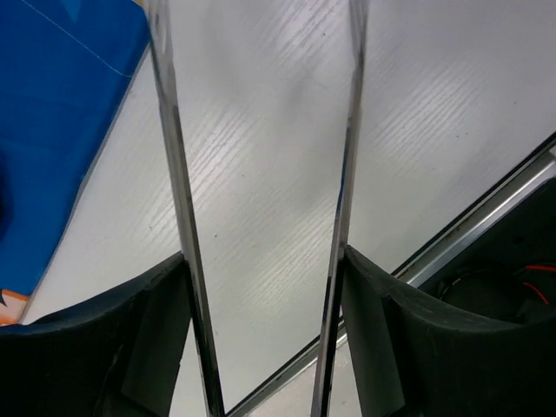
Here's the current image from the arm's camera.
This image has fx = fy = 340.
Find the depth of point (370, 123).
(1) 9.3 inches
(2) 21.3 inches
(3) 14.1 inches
(1)
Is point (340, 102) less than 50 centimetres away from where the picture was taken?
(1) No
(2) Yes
(2)
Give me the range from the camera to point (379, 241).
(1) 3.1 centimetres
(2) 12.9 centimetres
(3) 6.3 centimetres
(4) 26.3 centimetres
(4)
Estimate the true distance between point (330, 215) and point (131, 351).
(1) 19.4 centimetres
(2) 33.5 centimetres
(1)
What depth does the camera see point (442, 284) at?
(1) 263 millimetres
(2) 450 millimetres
(1)
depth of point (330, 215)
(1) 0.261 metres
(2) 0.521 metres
(1)
